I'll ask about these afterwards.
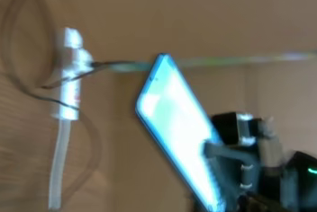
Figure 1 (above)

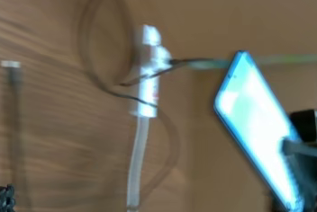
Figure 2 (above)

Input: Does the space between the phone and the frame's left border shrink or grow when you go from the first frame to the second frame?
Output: Grow
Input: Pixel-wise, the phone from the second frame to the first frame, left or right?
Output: Left
